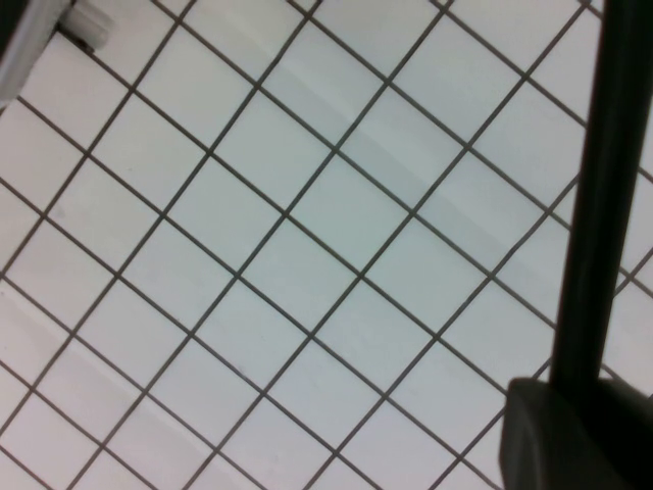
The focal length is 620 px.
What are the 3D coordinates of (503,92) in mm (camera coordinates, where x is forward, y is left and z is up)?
(321, -92, 86)

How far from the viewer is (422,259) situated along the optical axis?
34.6cm

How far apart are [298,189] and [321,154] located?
0.02m

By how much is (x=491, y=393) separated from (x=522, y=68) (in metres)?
0.18

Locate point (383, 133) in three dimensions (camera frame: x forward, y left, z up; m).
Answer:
(0.332, -0.031, 0.067)

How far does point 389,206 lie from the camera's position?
1.119 ft

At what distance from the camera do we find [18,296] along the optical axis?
37.5 centimetres

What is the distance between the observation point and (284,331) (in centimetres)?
36.5

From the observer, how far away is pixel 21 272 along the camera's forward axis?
372mm

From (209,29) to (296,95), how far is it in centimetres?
5.7

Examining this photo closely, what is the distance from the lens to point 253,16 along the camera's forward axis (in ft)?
1.07

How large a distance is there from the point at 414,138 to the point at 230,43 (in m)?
0.11

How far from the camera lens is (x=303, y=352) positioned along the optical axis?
0.37 m

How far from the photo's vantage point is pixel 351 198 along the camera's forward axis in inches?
13.46

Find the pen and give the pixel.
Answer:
(602,204)
